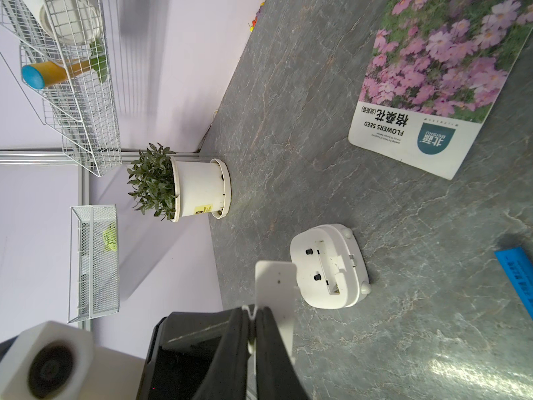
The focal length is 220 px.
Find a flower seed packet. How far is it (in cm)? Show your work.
Location: (440, 80)
Endpoints: (373, 43), (500, 91)
Apparent span = √((500 − 373)² + (91 − 43)²) = 136 px
True span ≈ 11.9 cm
Distance from the camera = focal length × true span ÷ apparent span = 220 × 11.9 ÷ 136 = 19.2 cm
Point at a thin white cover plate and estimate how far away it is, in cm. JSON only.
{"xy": [274, 287], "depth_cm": 9.8}
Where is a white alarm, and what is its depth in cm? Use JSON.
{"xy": [329, 265], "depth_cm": 26.0}
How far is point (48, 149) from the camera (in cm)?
70.2
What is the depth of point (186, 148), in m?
0.87
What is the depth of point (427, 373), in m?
0.21
